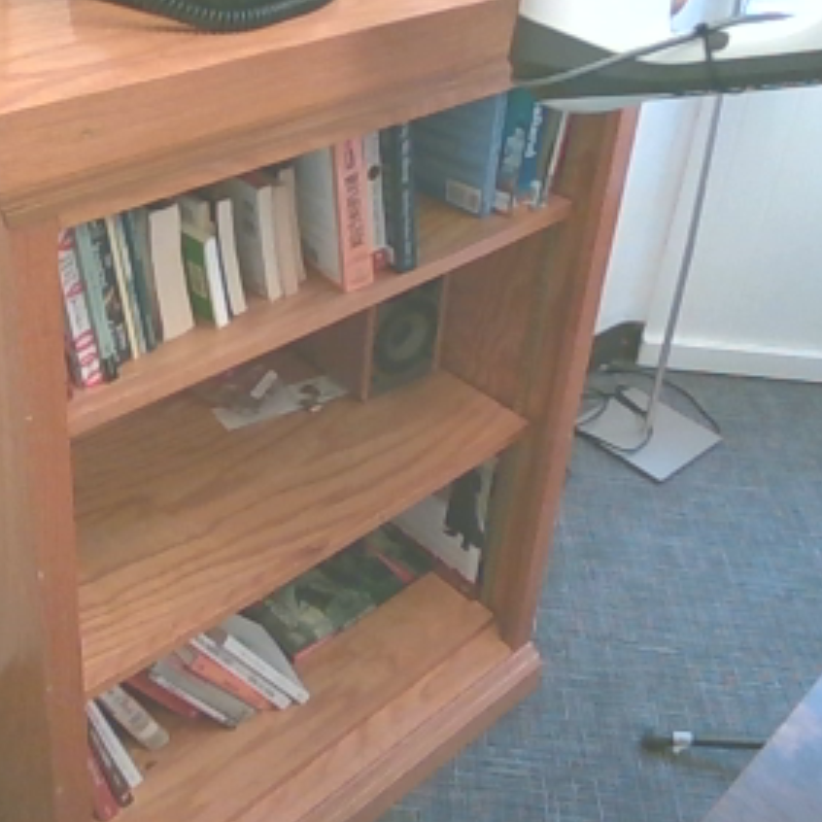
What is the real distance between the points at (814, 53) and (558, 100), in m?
0.158
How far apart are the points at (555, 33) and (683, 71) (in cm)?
8.3
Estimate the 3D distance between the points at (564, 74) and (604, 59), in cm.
2.7
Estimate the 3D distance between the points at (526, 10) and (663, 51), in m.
0.096
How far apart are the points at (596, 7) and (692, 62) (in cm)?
6.9
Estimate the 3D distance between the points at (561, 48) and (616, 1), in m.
0.044
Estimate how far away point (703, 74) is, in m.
0.712
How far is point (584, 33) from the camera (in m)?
0.739
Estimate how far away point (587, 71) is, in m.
0.739
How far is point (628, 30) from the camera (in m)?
0.734
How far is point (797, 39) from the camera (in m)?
0.679
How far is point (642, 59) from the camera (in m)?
0.731
